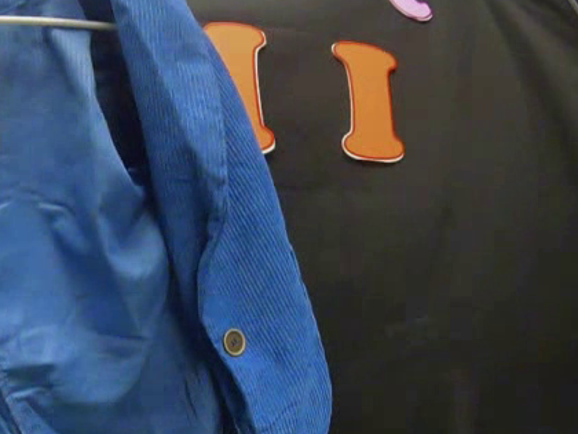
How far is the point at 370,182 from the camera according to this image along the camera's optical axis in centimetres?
91.7

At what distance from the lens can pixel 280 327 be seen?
0.358 meters

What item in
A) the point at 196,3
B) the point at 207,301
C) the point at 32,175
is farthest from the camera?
the point at 196,3

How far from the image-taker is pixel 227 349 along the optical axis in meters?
0.341

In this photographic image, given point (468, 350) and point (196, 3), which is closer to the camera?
point (196, 3)

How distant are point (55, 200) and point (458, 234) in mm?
930

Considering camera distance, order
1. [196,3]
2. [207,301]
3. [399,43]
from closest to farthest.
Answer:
[207,301] → [196,3] → [399,43]

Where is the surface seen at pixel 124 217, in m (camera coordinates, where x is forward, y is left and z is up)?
(0.295, 0.114, 0.002)

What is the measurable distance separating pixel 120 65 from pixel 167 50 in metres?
0.043

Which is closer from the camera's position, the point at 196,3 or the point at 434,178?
the point at 196,3

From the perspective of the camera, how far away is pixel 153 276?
32.0 cm

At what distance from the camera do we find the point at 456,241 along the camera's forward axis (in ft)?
3.304

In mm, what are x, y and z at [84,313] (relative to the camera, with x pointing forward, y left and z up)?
(303, 155, -83)

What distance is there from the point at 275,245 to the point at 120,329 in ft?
0.476

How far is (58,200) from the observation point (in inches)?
11.19

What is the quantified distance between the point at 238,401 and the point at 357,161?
0.658 metres

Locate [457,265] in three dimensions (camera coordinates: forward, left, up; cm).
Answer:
(101.3, -41.7, -9.9)

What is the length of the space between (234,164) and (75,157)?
0.377 feet

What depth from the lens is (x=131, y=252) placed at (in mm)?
304

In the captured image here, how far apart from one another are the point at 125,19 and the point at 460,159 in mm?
905

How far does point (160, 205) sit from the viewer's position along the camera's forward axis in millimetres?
312

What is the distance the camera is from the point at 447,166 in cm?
99.7

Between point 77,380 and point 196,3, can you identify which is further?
point 196,3
